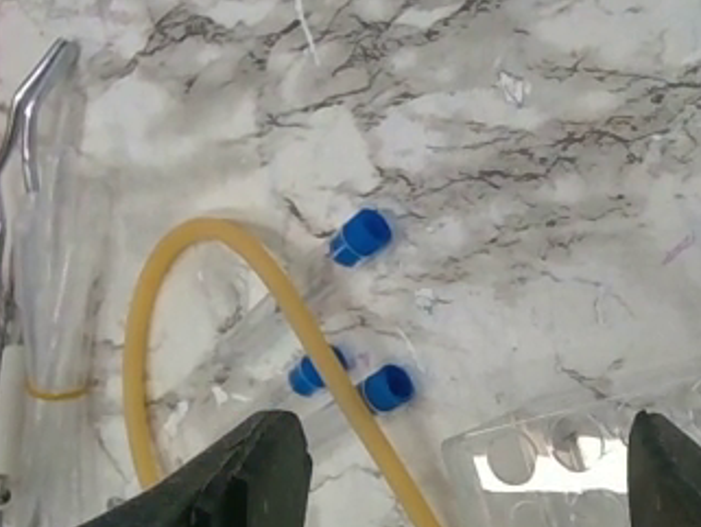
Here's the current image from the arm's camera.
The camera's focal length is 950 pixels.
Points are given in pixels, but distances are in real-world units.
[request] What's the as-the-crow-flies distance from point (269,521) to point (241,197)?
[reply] 0.220m
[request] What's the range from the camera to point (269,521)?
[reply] 0.125m
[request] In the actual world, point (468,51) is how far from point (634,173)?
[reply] 0.062m
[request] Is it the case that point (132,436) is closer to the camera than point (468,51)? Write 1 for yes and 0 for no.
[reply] 0
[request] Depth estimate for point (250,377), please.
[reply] 0.342m
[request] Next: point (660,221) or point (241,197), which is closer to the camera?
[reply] Point (660,221)
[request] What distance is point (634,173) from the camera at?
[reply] 0.242m
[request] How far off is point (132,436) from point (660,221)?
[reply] 0.225m
